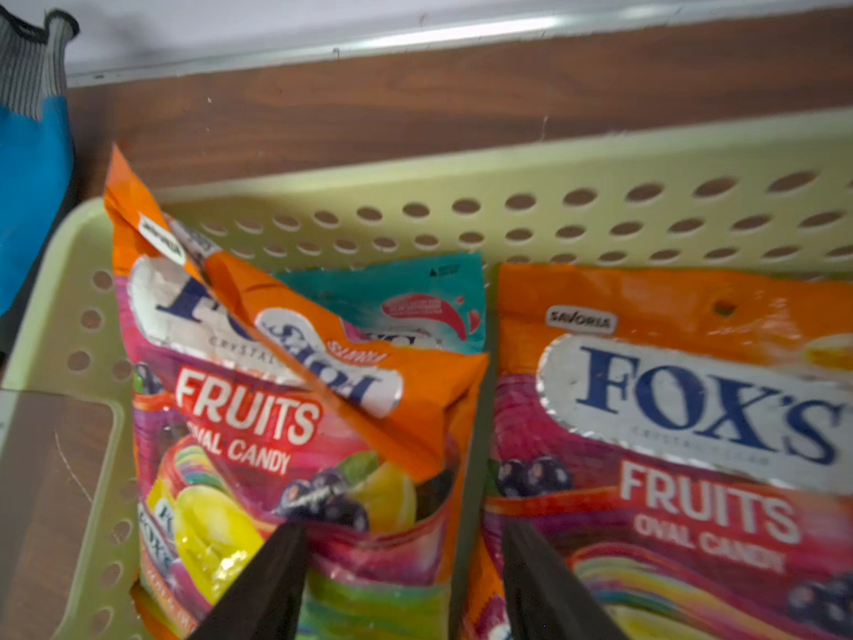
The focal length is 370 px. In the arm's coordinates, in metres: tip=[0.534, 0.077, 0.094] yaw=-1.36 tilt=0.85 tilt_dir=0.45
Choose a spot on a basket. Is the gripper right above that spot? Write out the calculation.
Basket: pixel (35, 310)
Where the gripper would land: (388, 545)
Gap right in the picture ≈ -0.124 m
Gap up in the picture ≈ 0.066 m
Picture right, in the arm's axes = (cos(yaw), sin(yaw)) = (cos(-1.36), sin(-1.36)) = (0.209, -0.978)
Picture up, in the arm's axes = (-sin(yaw), cos(yaw)) = (0.978, 0.209)
Move = gap right × picture right + gap up × picture up = -0.124 × (0.209, -0.978) + 0.066 × (0.978, 0.209) = (0.039, 0.135) m
New position = tip + move = (0.534, 0.077) + (0.039, 0.135) = (0.573, 0.212) m
Distance to move = √(0.039² + 0.135²) = 0.141 m
Lined up (within 0.02 m)? 0.141 ≥ 0.02, so no
